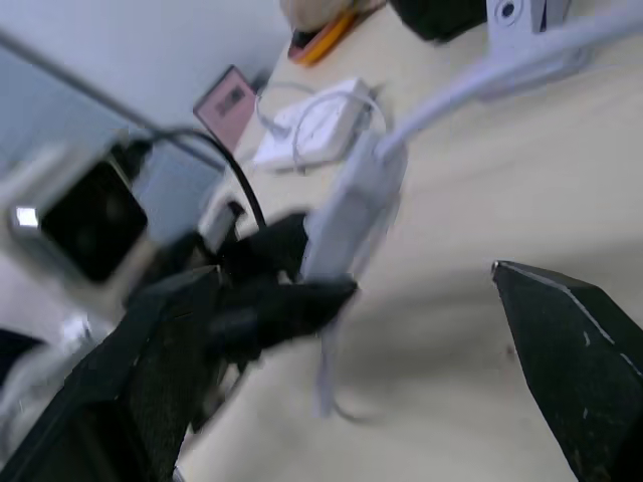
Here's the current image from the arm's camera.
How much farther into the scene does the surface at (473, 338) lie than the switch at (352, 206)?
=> about 2.9in
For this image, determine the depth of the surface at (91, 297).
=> about 6.4in
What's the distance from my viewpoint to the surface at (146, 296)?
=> about 3.0in
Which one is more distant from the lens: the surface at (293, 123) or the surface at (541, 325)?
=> the surface at (293, 123)
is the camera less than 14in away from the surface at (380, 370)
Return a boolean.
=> true
